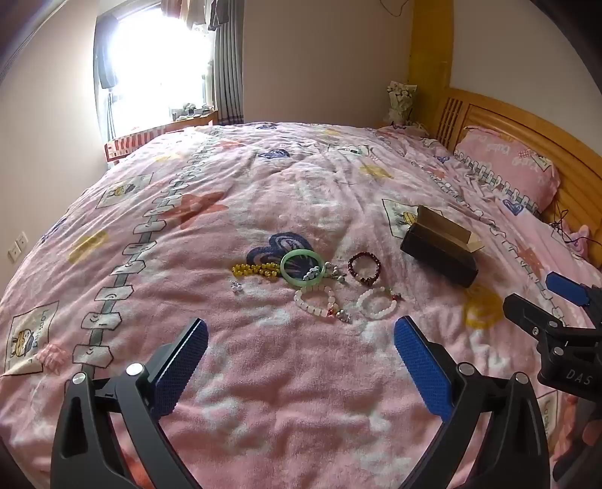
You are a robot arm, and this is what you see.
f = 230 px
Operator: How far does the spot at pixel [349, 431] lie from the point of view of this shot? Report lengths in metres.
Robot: Approx. 0.19 m.
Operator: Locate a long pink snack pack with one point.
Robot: Not in view.
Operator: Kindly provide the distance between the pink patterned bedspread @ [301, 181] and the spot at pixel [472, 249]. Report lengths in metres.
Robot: Approx. 0.47 m.
